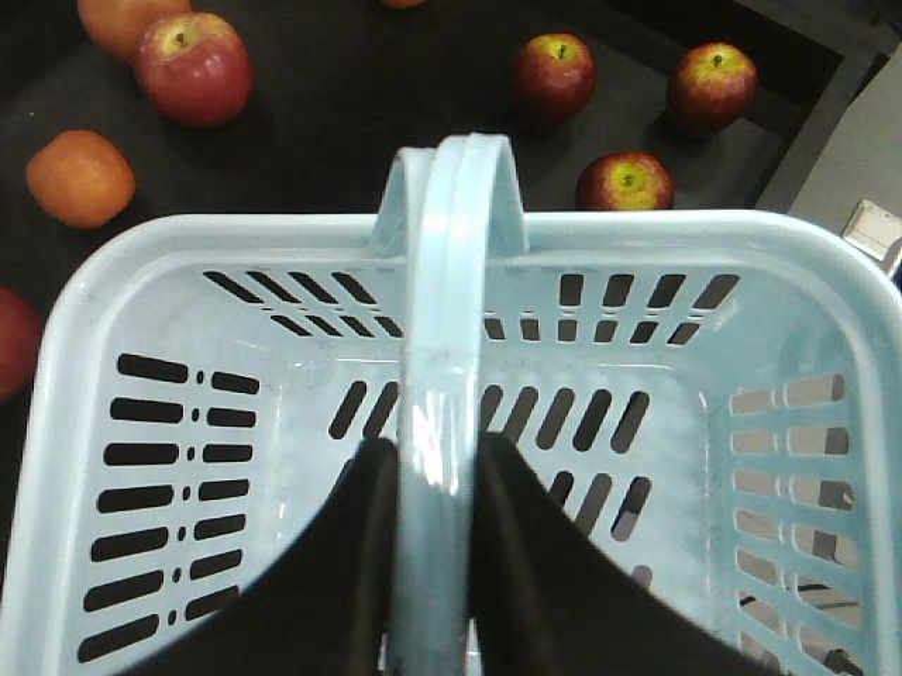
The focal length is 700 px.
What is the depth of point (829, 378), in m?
0.227
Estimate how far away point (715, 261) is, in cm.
21.3
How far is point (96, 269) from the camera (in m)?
0.233
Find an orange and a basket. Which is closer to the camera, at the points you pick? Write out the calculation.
Orange: at (79, 176), depth: about 53.0 cm
Basket: at (691, 369), depth: about 32.3 cm
Comparison: 32.3 < 53.0
Closer: basket
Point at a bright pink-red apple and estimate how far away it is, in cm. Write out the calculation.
Position in the image: (625, 182)
Opposite edges: (578, 180), (672, 180)
Apparent size = 672 - 578 = 94 px
Real size: about 6.9 cm
Distance = focal length * real size / apparent size = 700 * 6.9 / 94 = 51.4 cm
